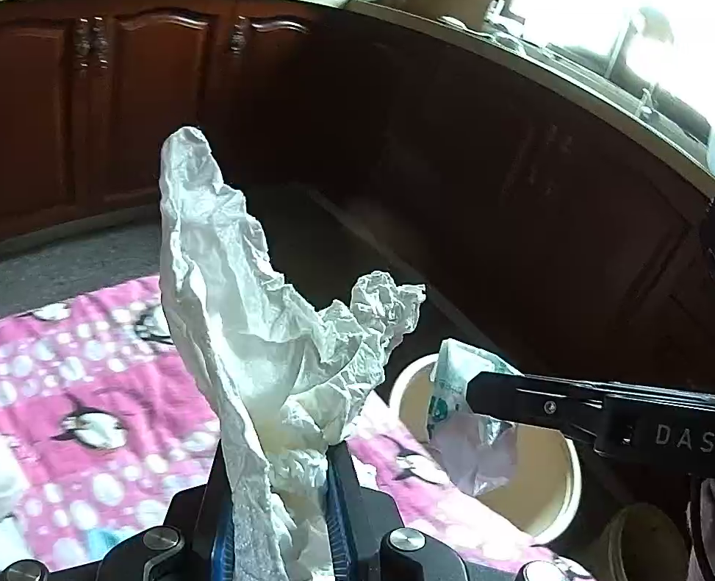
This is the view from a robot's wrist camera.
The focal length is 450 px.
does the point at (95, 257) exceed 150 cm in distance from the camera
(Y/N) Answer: N
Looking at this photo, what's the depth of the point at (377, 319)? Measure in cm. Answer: That's 13.1 cm.
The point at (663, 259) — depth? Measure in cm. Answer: Approximately 86.5 cm.
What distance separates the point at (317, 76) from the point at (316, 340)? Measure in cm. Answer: 152.4 cm
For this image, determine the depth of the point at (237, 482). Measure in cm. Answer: 7.7 cm or so.
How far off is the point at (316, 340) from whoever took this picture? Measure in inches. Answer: The point at (316, 340) sits about 3.9 in away.
